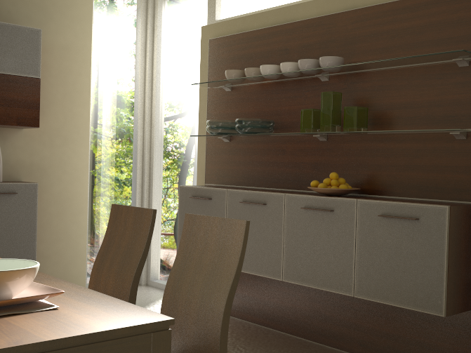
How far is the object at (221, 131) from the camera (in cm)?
477.2
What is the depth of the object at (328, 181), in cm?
394.2
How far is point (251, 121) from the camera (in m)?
4.497
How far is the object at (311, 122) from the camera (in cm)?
412.6
